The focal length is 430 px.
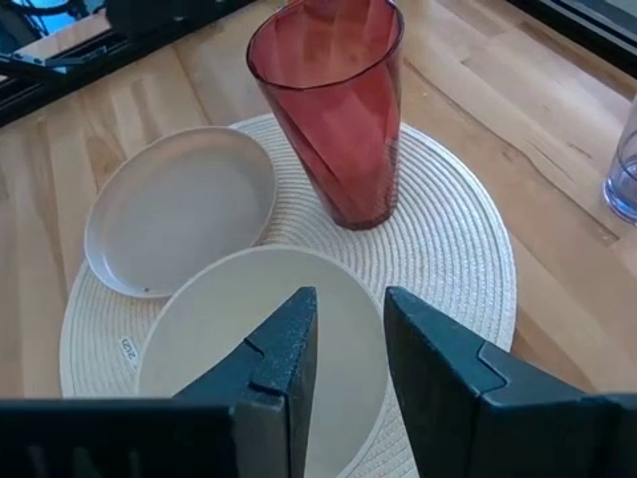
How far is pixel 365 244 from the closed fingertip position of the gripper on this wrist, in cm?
23.9

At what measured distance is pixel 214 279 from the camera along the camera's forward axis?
279mm

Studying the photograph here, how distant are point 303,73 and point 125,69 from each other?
406 millimetres

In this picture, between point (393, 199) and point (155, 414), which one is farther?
point (393, 199)

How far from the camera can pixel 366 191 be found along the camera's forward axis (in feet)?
1.001

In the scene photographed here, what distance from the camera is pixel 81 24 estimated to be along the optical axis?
64.1 centimetres

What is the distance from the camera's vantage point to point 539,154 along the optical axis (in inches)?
14.14

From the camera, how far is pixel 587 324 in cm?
28.0

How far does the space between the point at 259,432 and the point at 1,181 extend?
0.596 m

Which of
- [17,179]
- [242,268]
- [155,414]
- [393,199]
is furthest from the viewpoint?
[17,179]

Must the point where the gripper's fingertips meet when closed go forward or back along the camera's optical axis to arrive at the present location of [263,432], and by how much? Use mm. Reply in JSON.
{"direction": "back", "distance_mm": 65}

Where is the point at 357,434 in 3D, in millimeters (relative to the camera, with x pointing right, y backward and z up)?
(25, -272, -124)

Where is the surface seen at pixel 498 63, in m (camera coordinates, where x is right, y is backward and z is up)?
(0.180, -0.429, 0.176)

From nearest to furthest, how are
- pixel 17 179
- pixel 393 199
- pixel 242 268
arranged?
pixel 242 268 → pixel 393 199 → pixel 17 179

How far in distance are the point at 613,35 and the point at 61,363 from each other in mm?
566

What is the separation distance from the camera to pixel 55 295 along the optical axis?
1.284 feet

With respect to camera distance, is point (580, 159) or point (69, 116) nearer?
point (580, 159)

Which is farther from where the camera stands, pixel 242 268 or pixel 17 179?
pixel 17 179

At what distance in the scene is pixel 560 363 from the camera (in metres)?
0.271

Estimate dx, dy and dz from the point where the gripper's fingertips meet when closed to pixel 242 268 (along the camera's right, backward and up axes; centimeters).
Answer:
(-6.1, -17.1, 0.0)

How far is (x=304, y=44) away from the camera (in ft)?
0.896

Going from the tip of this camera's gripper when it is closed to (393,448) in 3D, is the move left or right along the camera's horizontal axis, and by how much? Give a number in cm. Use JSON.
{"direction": "right", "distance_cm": 3.5}

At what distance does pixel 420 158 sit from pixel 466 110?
7.3 cm

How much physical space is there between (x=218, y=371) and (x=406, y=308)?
44 mm

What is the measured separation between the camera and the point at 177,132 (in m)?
0.482

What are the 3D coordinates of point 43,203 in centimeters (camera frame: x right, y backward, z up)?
(-29.8, -46.5, 3.8)

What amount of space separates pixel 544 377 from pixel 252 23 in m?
0.604
